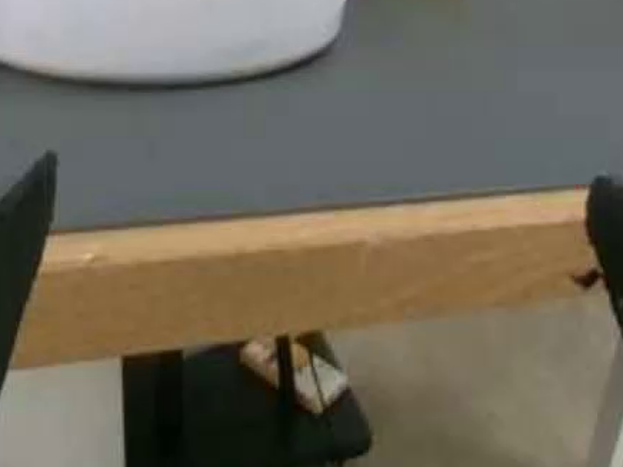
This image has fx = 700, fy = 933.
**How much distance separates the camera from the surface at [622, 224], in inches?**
5 in

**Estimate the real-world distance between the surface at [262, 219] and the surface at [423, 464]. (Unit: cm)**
118 cm

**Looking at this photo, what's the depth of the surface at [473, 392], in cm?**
150 cm

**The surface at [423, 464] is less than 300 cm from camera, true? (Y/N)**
Y

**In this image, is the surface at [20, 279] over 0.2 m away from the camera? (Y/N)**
N

